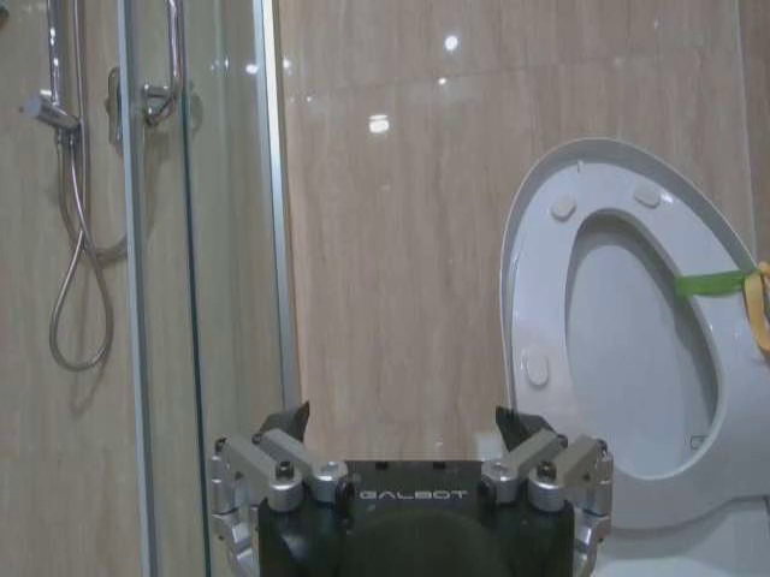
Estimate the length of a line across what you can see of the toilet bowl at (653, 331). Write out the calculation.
Real size: about 32.9 cm
Edges: (504, 344), (747, 323)
Apparent size = sqrt((747 - 504)^2 + (344 - 323)^2) = 244 px
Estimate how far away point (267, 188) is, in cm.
81.9
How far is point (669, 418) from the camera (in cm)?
57.7
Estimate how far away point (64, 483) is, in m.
0.82
